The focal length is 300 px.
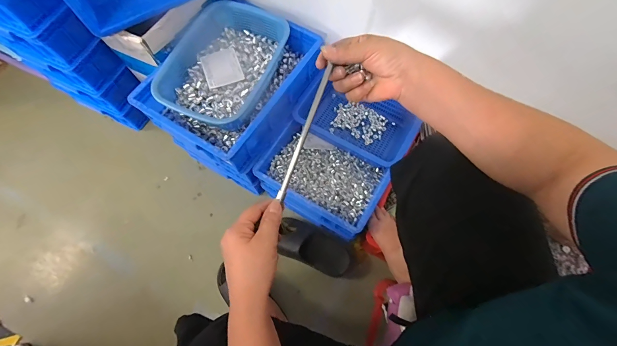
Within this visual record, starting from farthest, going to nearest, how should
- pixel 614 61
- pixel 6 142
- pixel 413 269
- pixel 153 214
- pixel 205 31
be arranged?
pixel 6 142, pixel 153 214, pixel 205 31, pixel 614 61, pixel 413 269

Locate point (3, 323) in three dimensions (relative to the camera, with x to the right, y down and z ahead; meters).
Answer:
(-0.816, 0.404, 0.791)

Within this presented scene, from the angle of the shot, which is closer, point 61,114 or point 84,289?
point 84,289

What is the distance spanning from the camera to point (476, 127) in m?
0.342

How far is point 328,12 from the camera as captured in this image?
747 millimetres

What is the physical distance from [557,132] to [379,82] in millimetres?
204

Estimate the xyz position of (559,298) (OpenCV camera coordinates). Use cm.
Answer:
(20.5, 10.3, 24.2)

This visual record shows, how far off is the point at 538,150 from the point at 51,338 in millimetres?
1102

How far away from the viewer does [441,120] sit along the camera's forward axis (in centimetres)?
36.1

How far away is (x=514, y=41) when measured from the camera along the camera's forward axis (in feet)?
1.946

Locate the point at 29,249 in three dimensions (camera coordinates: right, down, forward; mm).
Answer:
(-832, 229, 882)

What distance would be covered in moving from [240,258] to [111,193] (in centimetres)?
83.1

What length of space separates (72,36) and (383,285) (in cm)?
100.3

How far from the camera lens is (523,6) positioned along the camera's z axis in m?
0.573

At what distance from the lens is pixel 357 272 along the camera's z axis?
0.842 metres

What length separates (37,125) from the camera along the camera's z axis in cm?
114.6

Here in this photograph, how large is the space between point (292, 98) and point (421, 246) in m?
0.476

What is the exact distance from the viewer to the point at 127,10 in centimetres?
71.4

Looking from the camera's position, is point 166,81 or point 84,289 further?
point 84,289

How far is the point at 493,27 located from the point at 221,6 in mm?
632

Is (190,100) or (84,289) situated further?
(84,289)

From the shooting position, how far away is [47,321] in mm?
781

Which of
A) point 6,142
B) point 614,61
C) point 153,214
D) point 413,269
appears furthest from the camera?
point 6,142
